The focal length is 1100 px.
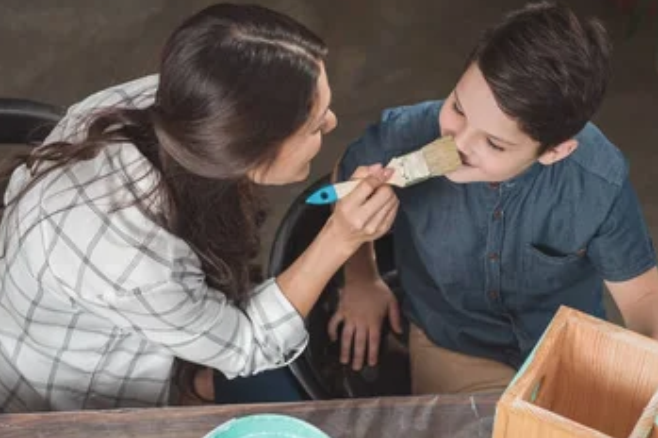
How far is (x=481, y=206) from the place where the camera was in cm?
171

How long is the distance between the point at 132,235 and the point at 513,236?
604 mm

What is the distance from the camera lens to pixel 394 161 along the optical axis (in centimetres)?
157

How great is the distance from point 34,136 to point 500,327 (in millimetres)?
828

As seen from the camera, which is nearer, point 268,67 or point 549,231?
point 268,67

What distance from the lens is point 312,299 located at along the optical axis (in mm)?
1626

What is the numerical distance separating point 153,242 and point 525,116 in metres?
0.53

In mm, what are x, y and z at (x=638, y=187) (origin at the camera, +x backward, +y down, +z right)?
(-2832, -80, 799)

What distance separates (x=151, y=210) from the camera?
1.52 metres

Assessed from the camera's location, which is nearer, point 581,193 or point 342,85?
point 581,193

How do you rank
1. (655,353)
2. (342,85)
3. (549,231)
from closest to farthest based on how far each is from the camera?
(655,353) < (549,231) < (342,85)

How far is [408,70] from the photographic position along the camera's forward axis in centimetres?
308

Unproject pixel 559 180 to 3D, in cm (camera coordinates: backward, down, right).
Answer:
(-165, -6, 35)

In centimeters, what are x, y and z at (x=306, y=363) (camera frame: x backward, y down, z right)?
(-169, 22, -3)

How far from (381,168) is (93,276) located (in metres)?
0.43

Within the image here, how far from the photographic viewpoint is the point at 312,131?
5.07ft

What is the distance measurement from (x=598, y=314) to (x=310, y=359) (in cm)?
56

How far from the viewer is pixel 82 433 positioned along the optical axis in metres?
1.39

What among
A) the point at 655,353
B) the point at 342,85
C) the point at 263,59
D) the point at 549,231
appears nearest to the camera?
the point at 655,353

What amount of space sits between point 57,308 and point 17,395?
17cm

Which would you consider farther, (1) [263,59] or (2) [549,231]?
(2) [549,231]

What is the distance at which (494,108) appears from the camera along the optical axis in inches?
59.8

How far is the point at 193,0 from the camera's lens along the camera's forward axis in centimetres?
326
